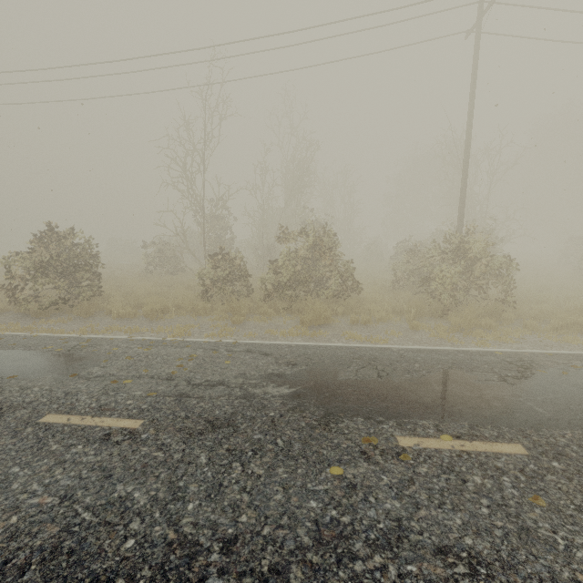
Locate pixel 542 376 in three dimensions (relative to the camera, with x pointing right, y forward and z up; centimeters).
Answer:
(471, 548, -160)

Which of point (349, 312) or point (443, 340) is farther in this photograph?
point (349, 312)

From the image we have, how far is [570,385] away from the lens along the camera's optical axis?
5117mm

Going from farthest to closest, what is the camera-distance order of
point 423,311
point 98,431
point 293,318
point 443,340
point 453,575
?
1. point 423,311
2. point 293,318
3. point 443,340
4. point 98,431
5. point 453,575

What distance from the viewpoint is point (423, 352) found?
22.1ft

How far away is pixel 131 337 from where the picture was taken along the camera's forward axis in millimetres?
7848

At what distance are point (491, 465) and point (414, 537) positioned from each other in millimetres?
1440

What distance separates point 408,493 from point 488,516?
0.70 metres

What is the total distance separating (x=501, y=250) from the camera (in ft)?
54.1

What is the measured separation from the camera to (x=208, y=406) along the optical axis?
449cm

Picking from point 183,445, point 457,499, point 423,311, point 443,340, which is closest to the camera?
point 457,499

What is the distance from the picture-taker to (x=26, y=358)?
6363mm

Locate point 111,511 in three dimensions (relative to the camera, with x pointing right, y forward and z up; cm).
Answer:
(-173, 281, -212)

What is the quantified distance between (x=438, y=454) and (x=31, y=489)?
451 centimetres

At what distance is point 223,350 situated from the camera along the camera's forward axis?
6883 millimetres

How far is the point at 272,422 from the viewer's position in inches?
162

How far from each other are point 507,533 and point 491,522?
0.42 feet

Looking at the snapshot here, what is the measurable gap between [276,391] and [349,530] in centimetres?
249

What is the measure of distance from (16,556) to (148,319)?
8.31m

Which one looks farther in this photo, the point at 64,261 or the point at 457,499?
the point at 64,261

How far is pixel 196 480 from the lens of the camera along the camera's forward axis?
3148 millimetres

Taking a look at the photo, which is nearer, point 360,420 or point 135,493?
point 135,493
